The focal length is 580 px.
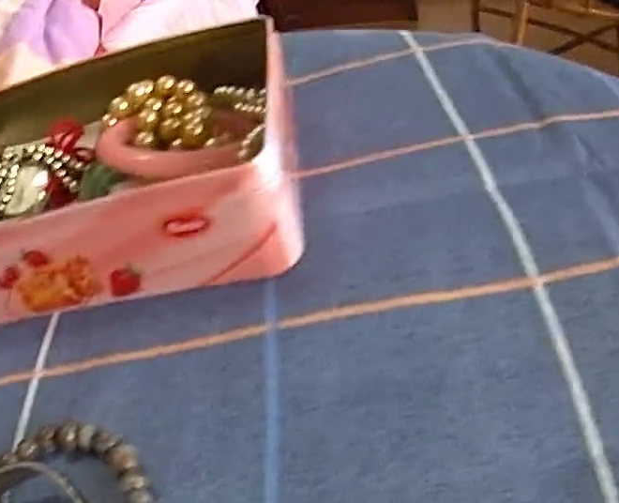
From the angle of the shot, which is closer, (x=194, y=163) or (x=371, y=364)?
(x=371, y=364)

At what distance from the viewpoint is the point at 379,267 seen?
0.659ft

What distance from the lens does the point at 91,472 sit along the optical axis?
0.518 ft

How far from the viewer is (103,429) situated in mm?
169

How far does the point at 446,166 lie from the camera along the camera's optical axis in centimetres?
23.7

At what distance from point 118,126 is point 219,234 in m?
0.11

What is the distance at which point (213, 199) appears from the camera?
7.35 inches

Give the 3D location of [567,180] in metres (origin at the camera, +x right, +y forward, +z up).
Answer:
(0.104, 0.216, 0.033)

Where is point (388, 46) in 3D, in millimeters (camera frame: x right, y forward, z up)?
(50, 323, 122)

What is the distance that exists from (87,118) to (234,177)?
0.606 feet

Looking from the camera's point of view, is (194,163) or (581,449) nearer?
(581,449)

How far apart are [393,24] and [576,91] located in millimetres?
1896

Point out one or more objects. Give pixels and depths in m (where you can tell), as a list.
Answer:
- pink tin box (101, 252): 0.199 m
- grey-brown beaded bracelet (73, 445)

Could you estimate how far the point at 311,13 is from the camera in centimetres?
202.4

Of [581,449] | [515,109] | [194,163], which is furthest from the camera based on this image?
[515,109]

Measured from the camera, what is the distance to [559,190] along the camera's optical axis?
0.696ft

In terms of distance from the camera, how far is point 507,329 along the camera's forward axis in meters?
0.17

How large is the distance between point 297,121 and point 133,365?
6.08 inches
